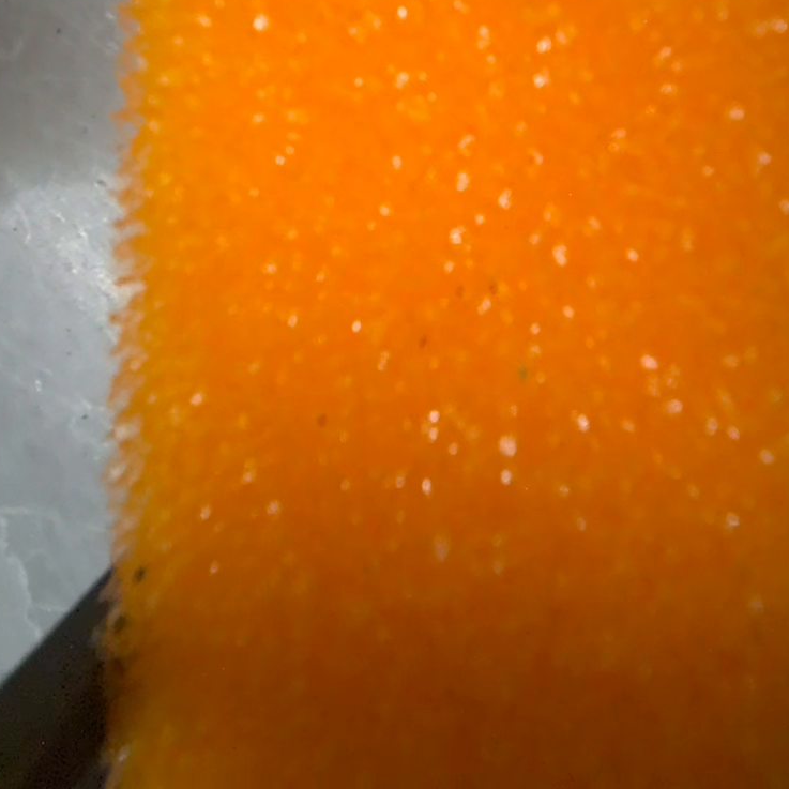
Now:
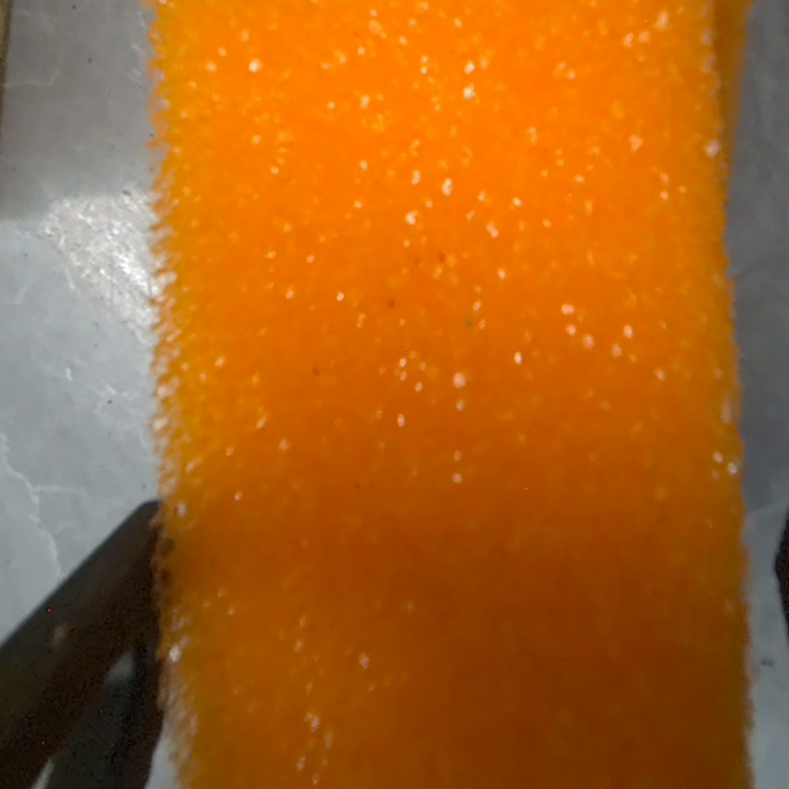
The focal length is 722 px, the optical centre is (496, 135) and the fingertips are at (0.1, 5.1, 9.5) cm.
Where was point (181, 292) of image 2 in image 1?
[152, 308]
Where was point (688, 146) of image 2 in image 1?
out of view
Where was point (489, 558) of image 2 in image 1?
[531, 666]
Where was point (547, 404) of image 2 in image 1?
[616, 482]
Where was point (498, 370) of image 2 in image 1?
[556, 436]
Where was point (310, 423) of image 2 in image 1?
[311, 483]
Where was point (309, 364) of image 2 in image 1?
[313, 410]
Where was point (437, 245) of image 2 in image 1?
[487, 272]
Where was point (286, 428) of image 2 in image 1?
[279, 488]
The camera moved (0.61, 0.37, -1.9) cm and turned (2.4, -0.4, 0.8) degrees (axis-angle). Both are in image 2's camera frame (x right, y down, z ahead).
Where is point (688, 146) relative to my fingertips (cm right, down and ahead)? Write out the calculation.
In image 1: out of view, so can't triangulate
Depth ≈ 8.3 cm
Right of the camera = (x − centre x) × depth / focal length = (688 − 496) × 8.3 / 722 = 2.2 cm
Down from the camera = (y − centre y) × depth / focal length = (146 − 135) × 8.3 / 722 = 0.1 cm
Offset = (right, down, depth) − fingertips = (2.2, 0.1, 8.3) − (0.1, 5.1, 9.5) = (2.1, -5.0, -1.2) cm
Between the fingers? no
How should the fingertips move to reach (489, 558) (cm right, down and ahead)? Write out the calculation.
In image 1: (531, 666)
Lens distortion: small
With the camera's turn undone = (531, 666) rotated by (-2.4, 0.4, -0.8) degrees = (545, 714)
Disparity in y = 714 − 558 = 156 px
Pixels from centre = 714 − 135 = 579 px
Depth = (focal length × move down − pixels from centre × move ahead) / disparity = (722 × 0.37 − 579 × (-1.9)) / 156 = (267.14 − (-1100.1)) / 156 = 1367.24 / 156 = 8.8 cm
Right of the camera ≈ -0.1 cm
Down from the camera ≈ 4.8 cm
Offset = (right, down, depth) − fingertips = (-0.1, 4.8, 8.8) − (0.1, 5.1, 9.5) = (-0.2, -0.3, -0.7) cm
Between the fingers? yes
